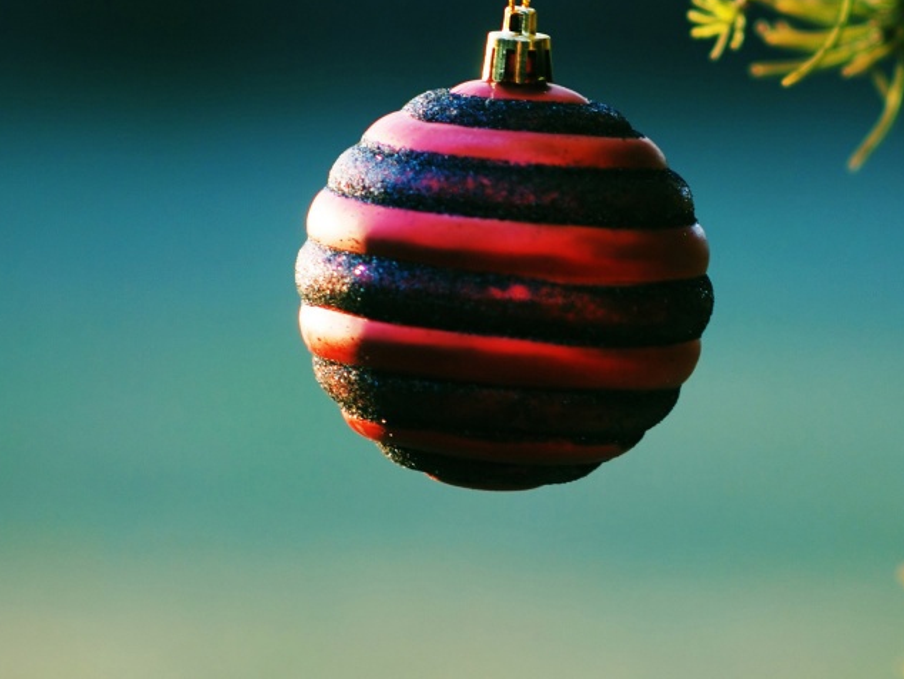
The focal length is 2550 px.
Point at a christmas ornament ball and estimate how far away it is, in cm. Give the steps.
Position in the image: (502, 283)
Edges: (294, 268), (710, 305)
Size in the image = √((710 − 294)² + (305 − 268)²) = 418 px
Physical size ≈ 6.0 cm
Distance from the camera = focal length × physical size / size in the image = 2550 × 6.0 / 418 = 36.6 cm
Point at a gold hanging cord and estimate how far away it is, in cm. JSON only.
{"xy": [516, 19], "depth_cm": 38.9}
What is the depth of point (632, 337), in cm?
36.4
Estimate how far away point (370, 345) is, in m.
0.36
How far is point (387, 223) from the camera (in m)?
0.36
